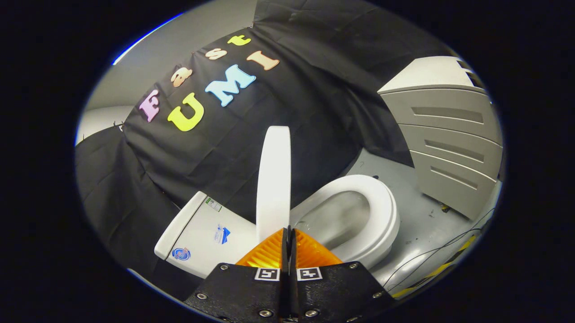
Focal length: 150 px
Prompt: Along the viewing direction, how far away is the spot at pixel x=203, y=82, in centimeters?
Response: 86.6 cm.

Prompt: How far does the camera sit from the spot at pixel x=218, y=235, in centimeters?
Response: 35.4 cm.

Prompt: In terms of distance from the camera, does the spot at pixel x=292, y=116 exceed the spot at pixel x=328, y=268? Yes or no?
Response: Yes.

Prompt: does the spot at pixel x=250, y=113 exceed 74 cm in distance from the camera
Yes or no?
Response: Yes.

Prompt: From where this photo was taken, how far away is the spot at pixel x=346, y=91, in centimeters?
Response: 86.3 cm.

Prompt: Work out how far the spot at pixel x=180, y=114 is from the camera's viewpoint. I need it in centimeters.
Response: 87.3 cm.

